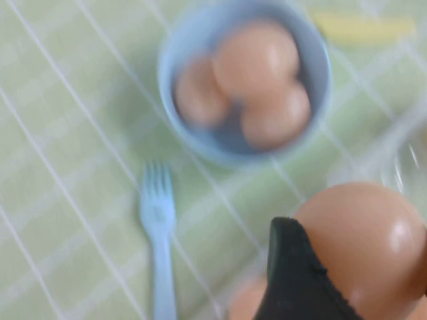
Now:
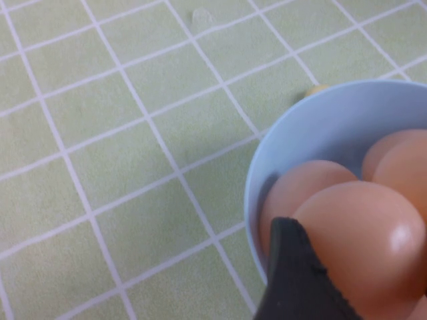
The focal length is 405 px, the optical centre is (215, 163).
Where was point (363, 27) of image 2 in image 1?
out of view
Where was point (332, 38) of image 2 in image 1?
out of view
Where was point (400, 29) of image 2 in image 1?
out of view
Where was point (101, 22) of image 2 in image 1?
out of view
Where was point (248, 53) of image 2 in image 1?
out of view
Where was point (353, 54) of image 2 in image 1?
out of view
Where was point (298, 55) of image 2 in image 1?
out of view
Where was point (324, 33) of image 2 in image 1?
out of view
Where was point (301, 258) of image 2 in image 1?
on the gripper
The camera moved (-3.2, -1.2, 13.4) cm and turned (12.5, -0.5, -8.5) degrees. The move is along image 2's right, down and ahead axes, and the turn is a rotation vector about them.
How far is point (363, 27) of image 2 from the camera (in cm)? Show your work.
In image 1: out of view, so can't triangulate
Depth by eye ≈ 27.7 cm
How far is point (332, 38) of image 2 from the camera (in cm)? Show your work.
In image 1: out of view, so can't triangulate
Depth by eye ≈ 27.3 cm
